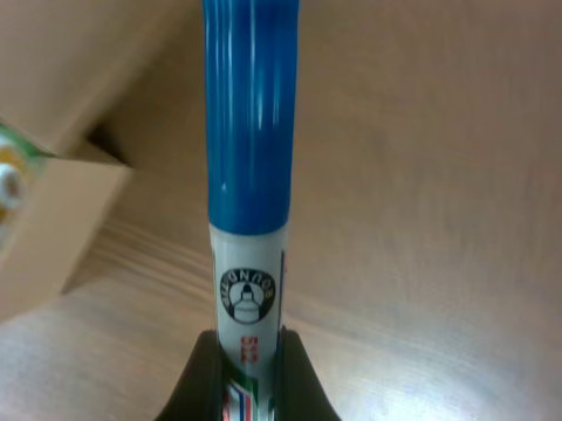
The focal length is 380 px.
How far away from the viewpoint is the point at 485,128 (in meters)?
0.283

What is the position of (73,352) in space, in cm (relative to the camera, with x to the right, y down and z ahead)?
(-18.3, 12.5, 31.9)

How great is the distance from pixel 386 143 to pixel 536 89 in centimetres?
10.7

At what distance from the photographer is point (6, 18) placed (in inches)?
8.56

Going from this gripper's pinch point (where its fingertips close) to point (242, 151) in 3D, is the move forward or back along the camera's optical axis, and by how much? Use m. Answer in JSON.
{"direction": "back", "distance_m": 0.030}

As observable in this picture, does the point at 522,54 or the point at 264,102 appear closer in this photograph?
the point at 264,102

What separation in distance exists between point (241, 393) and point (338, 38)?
0.892 ft

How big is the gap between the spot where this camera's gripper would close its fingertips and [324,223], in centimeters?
20.7

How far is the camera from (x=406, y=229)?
291 millimetres

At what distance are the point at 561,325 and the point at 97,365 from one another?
14.37 inches

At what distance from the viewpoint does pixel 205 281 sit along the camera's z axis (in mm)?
306

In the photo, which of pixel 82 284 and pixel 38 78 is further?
pixel 82 284

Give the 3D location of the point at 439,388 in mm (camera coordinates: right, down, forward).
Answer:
(119, 135, 296)

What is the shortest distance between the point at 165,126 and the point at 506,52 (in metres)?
0.257

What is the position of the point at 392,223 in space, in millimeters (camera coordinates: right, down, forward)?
(83, 10, 292)

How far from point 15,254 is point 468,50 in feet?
1.103

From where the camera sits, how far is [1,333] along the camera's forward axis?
32.4 cm

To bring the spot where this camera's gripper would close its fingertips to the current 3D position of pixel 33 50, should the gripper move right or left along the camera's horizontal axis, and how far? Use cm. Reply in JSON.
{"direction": "left", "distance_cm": 14.1}

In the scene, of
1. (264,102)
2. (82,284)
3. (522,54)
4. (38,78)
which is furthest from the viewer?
(82,284)

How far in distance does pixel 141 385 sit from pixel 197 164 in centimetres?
19.5

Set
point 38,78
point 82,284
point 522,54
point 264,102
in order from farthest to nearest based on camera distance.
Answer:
point 82,284 > point 522,54 > point 38,78 > point 264,102

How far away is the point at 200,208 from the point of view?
0.303m

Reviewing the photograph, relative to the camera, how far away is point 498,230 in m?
0.286

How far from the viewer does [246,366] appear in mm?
78

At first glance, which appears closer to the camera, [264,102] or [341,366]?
[264,102]

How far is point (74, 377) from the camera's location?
1.052 feet

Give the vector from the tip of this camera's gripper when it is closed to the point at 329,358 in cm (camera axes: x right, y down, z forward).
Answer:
(4.5, 8.2, 20.7)
